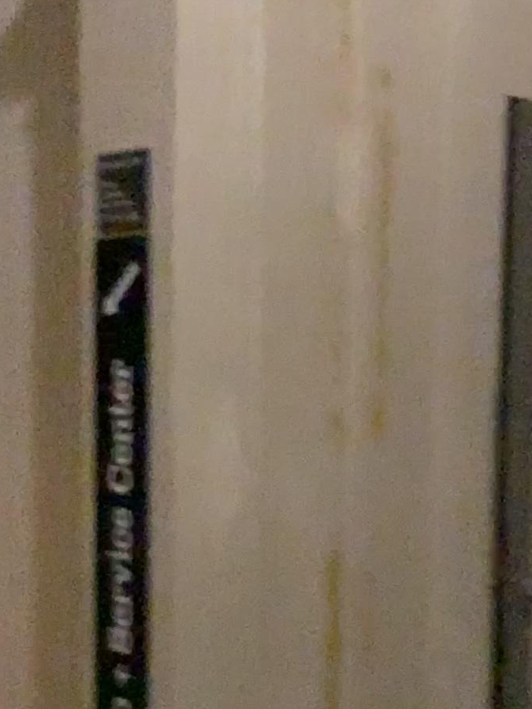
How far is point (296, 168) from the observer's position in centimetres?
327

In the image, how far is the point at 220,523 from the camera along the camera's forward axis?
3.28 m

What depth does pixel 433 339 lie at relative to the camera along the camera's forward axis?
3.26 m

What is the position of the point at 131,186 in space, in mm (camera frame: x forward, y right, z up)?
(3236, -338, 419)

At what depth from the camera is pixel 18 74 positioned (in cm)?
418

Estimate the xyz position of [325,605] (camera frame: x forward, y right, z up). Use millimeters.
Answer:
(3214, 155, -644)

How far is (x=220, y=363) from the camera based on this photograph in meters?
3.29

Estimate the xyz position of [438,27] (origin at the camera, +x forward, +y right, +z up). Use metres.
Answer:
(3.26, 0.43, 0.82)

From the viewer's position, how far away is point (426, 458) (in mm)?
3271

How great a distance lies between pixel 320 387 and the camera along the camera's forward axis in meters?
3.24

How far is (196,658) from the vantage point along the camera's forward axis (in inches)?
128

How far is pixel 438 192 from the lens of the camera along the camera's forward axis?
325 cm
